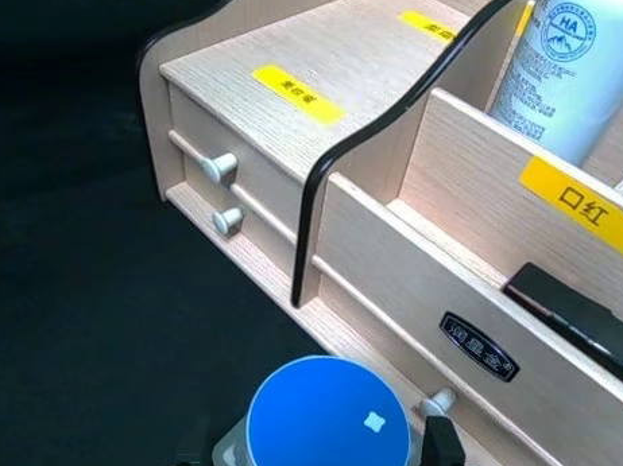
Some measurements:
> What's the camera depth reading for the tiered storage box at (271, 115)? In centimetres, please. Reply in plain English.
The distance between the camera and the tiered storage box at (271, 115) comes out to 23.4 centimetres.
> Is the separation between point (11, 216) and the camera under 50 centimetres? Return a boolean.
true
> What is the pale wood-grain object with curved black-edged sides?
a desktop storage organizer
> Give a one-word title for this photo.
Organizer
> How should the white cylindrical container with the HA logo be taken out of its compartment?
Grip it around its sides and lift it straight up so it clears the compartment walls.
